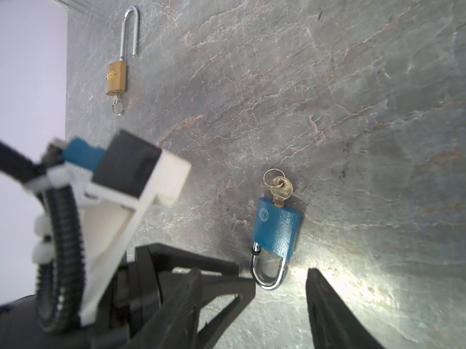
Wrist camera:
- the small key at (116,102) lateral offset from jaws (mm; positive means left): 241
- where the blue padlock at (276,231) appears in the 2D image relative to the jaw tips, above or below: above
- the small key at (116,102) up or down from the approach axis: up
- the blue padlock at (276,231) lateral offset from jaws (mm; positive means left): -19
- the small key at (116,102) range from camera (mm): 351
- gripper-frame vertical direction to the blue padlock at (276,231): down
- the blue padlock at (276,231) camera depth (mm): 153
